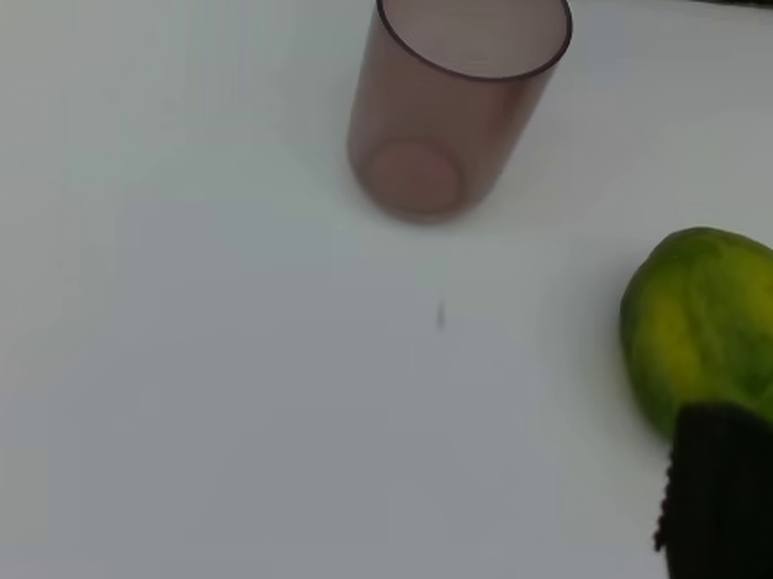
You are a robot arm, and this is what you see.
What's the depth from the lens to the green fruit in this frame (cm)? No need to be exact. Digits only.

36

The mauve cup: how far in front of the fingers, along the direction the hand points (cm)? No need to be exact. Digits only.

29

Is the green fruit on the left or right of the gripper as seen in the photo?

right

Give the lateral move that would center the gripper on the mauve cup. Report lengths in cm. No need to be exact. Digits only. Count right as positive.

7

